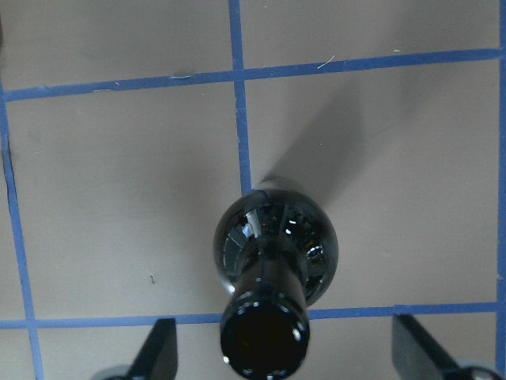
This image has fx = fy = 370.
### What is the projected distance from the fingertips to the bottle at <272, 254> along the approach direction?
Around 0.011m

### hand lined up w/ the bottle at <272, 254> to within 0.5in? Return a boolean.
False

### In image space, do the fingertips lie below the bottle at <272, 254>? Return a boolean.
True

